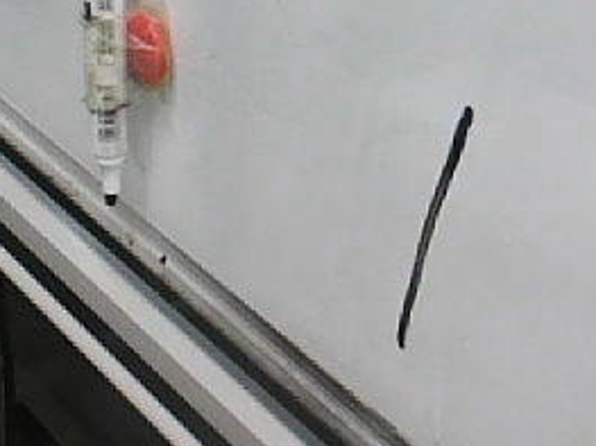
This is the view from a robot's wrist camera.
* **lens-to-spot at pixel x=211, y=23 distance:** 0.38 m.
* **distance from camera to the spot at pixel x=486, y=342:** 0.33 m.
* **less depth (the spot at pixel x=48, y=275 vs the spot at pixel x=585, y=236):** The spot at pixel x=585, y=236.
